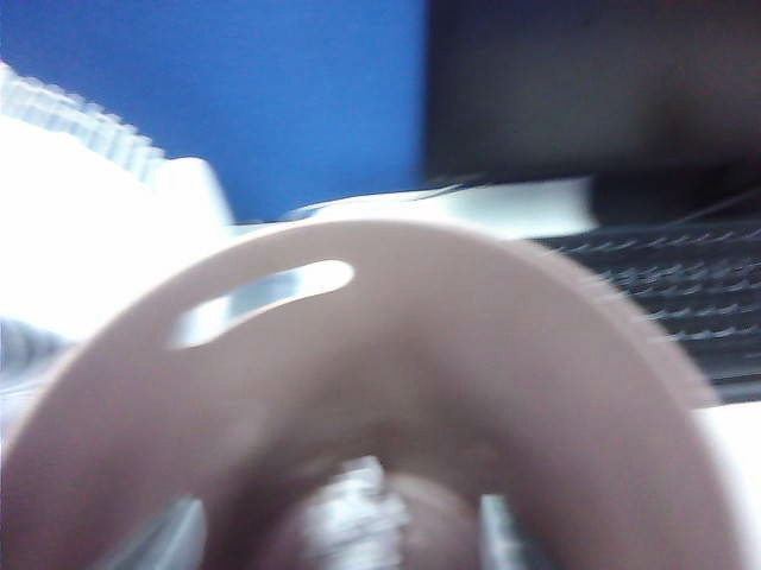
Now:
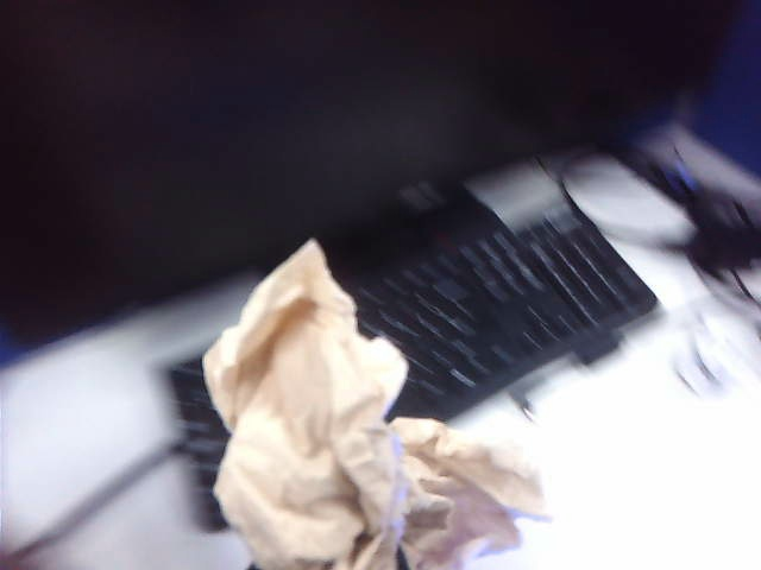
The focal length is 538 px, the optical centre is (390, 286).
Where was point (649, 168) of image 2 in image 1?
out of view
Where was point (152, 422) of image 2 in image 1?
hidden
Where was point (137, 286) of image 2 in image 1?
[545, 153]
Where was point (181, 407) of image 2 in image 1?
hidden
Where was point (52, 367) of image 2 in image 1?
[364, 211]
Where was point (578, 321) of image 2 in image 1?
out of view
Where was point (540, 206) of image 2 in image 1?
out of view
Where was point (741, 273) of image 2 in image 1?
out of view
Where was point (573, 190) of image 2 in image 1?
out of view
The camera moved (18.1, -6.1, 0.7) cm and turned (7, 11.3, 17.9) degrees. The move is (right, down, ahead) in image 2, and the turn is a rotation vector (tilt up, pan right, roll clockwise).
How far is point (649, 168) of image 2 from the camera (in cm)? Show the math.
Same point in image 1: out of view, so can't triangulate
Depth by eye ≈ 67.1 cm
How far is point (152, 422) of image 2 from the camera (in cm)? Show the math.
Same point in image 1: hidden, so can't triangulate
Depth by eye ≈ 47.6 cm
